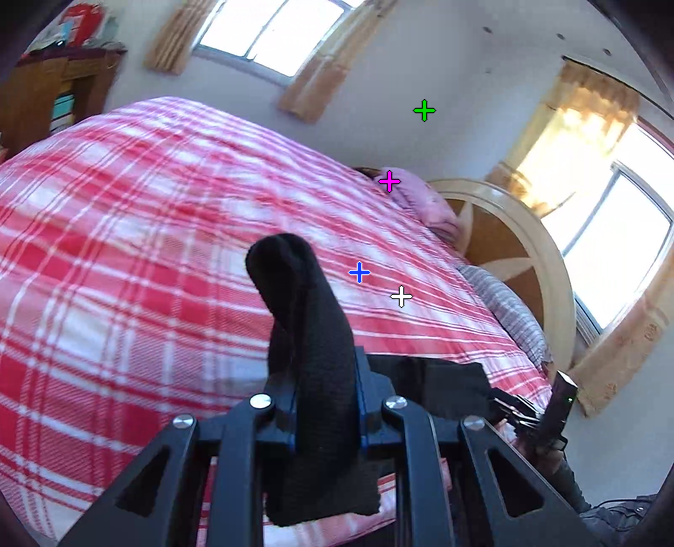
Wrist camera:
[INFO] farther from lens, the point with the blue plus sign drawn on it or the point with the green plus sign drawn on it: The point with the green plus sign drawn on it
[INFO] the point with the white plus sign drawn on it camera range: 543 mm
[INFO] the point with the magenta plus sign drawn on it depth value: 1532 mm
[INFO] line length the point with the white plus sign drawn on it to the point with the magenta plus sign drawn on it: 1233 mm
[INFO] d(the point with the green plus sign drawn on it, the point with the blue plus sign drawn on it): 2466 mm
